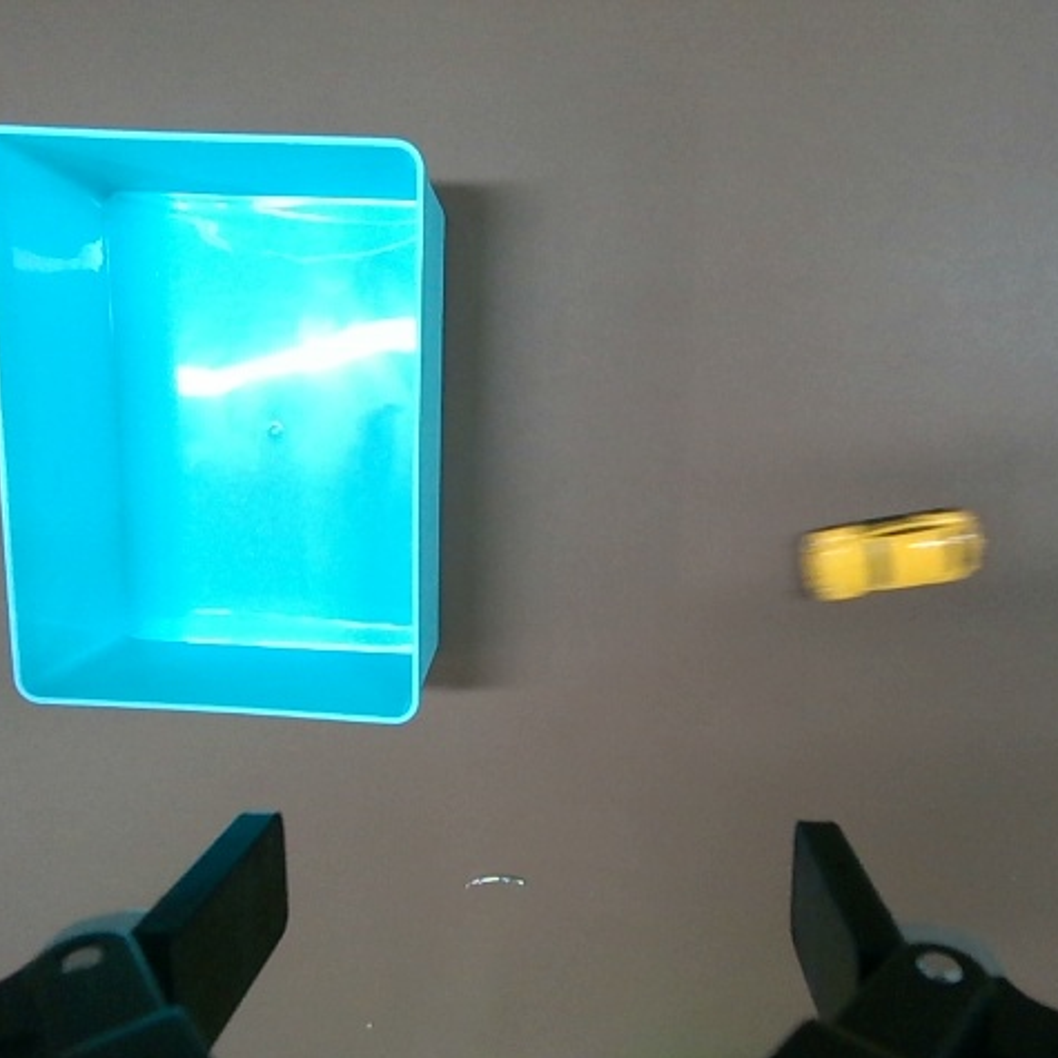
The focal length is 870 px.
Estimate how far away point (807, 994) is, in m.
0.64
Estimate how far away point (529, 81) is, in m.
0.53
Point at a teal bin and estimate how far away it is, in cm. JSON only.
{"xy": [212, 426], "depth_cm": 57.8}
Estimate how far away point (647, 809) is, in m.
0.62
